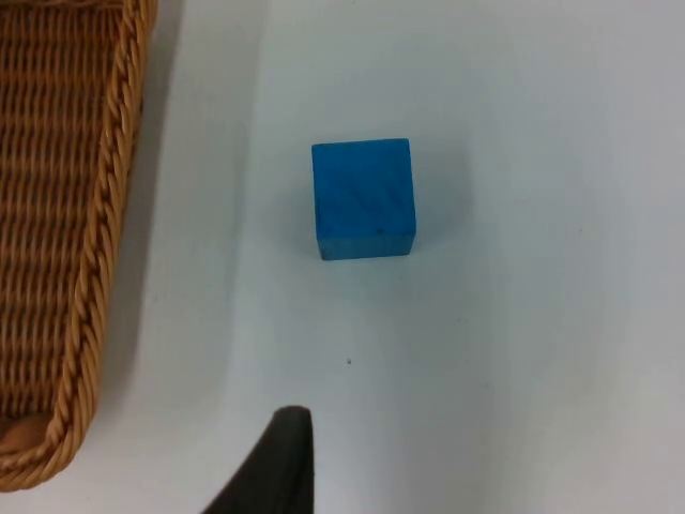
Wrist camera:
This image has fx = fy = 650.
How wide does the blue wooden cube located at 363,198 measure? Approximately 4.8cm.
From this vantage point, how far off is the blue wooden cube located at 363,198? Roughly 32.0cm from the viewpoint.
